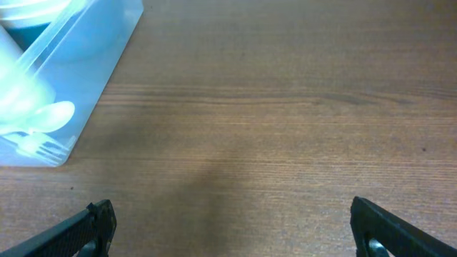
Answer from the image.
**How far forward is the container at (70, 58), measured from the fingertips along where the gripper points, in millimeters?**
To be level with the container at (70, 58), the gripper must still advance 160 millimeters.

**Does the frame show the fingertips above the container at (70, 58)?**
No.

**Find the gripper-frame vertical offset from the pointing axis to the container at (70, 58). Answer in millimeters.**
For the arm to point straight at the container at (70, 58), its up/down shift in the tool frame is 40 millimeters up.

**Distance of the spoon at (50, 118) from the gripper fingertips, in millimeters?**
Right now, the spoon at (50, 118) is 203 millimeters from the gripper tips.

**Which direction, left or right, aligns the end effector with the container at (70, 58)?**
Aligning the TCP with the container at (70, 58) requires a shift to the left.

